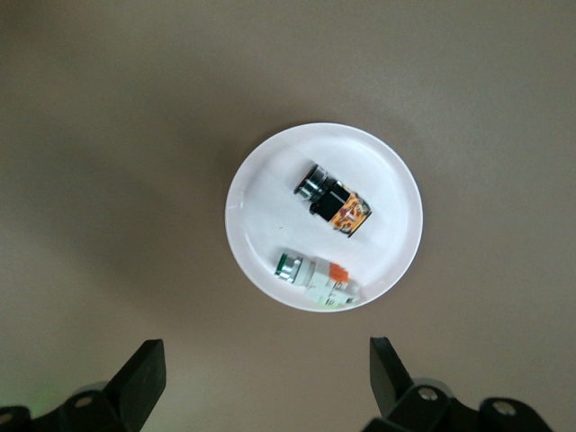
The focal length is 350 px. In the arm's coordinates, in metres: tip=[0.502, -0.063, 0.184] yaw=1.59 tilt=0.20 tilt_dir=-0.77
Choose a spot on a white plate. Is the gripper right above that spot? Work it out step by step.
White plate: at (271, 220)
Where the gripper would land: (304, 228)
Error right in the image ≈ -0.033 m
Error up in the image ≈ 0.007 m
Image right, in the arm's axes = (cos(yaw), sin(yaw)) = (cos(1.59), sin(1.59)) = (-0.019, 1.000)
Image up, in the arm's axes = (-sin(yaw), cos(yaw)) = (-1.000, -0.019)
Move = error right * image right + error up * image up = -0.033 * (-0.019, 1.000) + 0.007 * (-1.000, -0.019) = (-0.006, -0.033) m
New position = tip + move = (0.502, -0.063) + (-0.006, -0.033) = (0.496, -0.096) m
Distance to move = sqrt((-0.006)^2 + (-0.033)^2) = 0.034 m
Lined up (within 0.02 m)? 0.034 >= 0.02, so no
